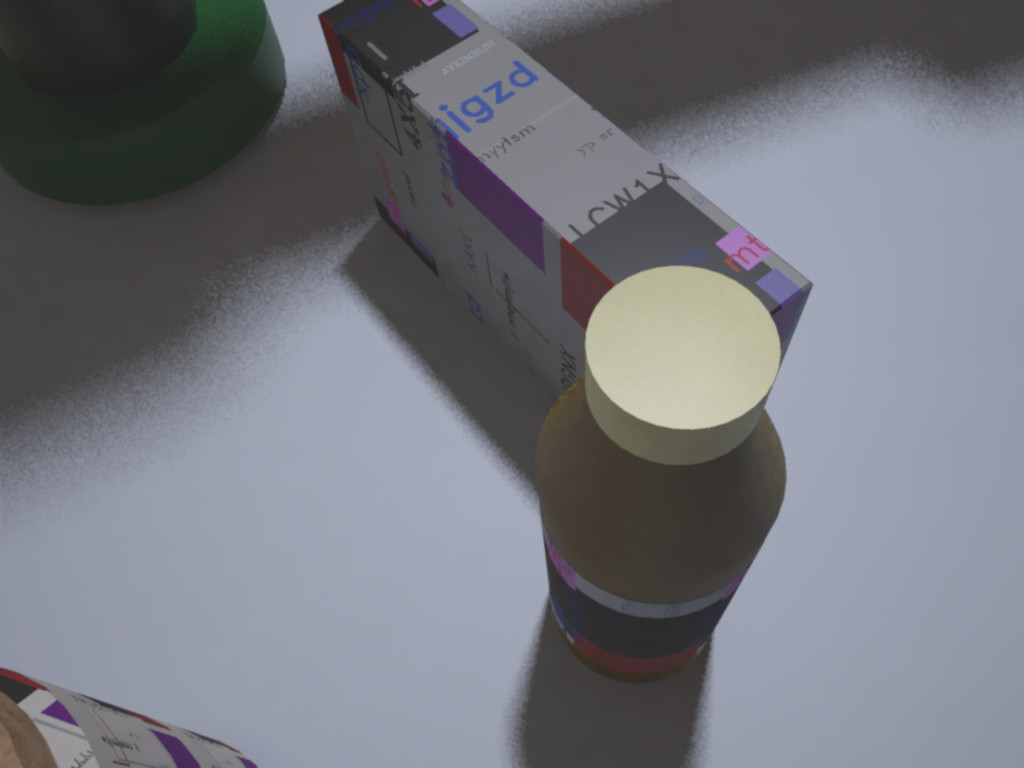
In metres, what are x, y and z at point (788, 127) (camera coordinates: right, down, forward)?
(0.114, -0.106, 0.351)

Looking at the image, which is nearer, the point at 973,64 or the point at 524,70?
the point at 524,70

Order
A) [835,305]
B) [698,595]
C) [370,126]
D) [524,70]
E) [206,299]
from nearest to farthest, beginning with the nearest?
[698,595], [524,70], [370,126], [835,305], [206,299]

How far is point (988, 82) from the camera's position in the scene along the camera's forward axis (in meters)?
0.355

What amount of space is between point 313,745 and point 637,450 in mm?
164

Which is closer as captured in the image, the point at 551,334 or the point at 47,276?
the point at 551,334

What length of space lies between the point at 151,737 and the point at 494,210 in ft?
0.501

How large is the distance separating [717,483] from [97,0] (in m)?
0.291

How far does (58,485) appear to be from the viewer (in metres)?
0.294

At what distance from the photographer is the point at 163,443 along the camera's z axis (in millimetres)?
299

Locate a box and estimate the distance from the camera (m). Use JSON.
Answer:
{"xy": [523, 183], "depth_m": 0.221}

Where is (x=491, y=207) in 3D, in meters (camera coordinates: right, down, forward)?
(-0.006, -0.049, 0.237)

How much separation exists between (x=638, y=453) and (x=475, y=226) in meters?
0.137

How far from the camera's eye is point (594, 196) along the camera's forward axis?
0.712 ft

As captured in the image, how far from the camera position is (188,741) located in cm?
20.1

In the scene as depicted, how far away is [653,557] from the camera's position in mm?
156

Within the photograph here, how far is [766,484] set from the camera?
15.6 cm

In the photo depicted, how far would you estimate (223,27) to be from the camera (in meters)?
0.354
